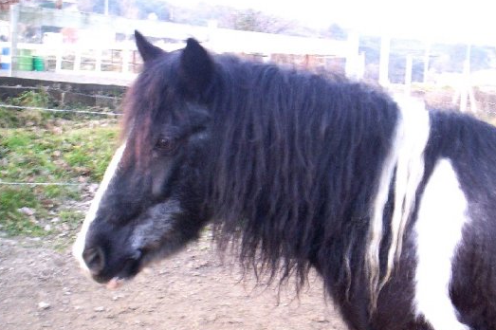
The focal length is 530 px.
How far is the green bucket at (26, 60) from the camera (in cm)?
887.5
